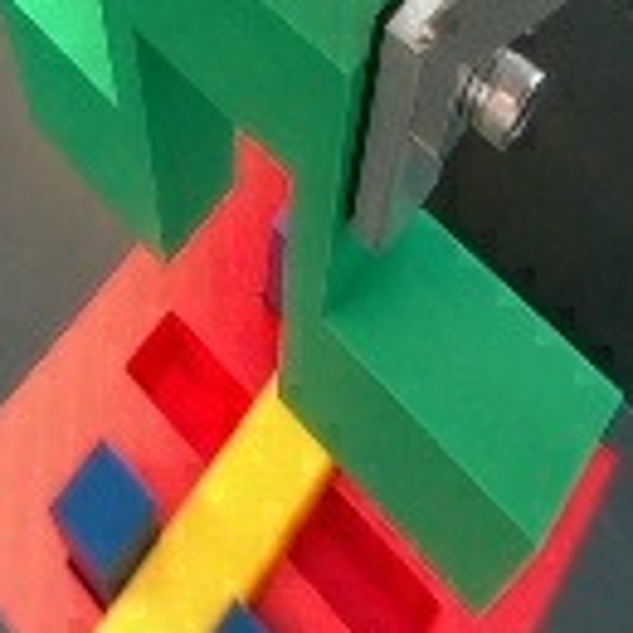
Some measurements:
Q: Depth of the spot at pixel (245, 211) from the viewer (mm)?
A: Around 408 mm.
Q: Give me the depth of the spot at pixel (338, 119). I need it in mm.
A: Roughly 114 mm.
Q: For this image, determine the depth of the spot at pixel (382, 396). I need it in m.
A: 0.154 m or so.
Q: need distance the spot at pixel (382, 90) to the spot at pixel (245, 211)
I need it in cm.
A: 30.0 cm or so.
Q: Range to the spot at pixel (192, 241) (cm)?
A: Close to 39.7 cm.
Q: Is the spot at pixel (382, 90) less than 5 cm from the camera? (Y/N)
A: N
